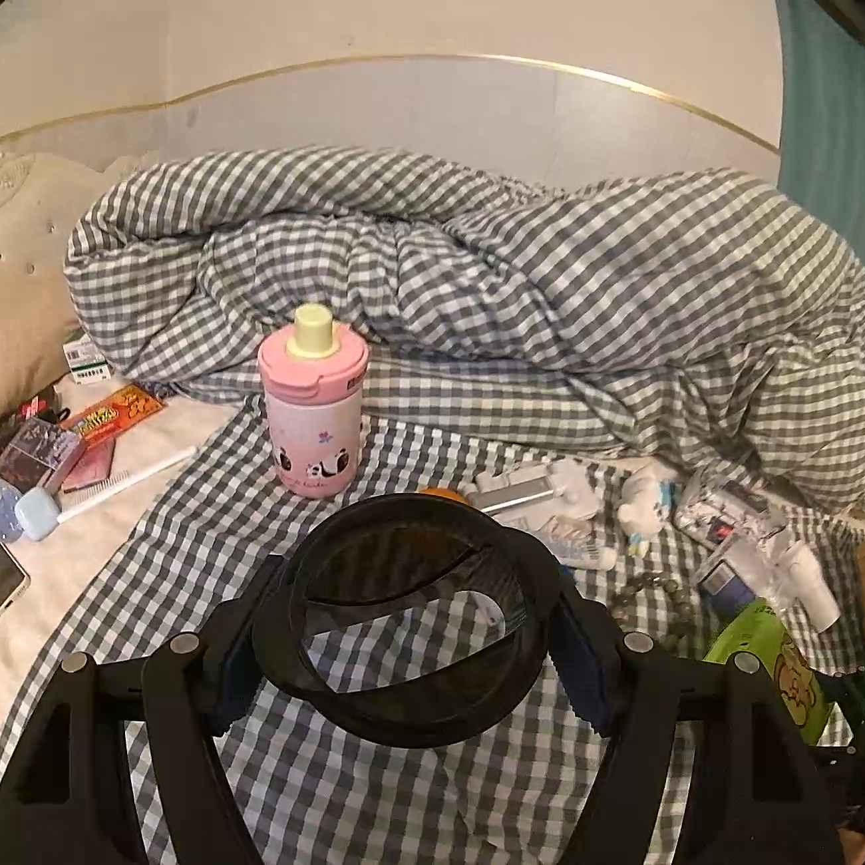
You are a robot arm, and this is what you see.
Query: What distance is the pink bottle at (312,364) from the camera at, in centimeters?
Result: 27.8 centimeters
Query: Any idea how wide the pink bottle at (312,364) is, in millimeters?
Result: 73 millimeters
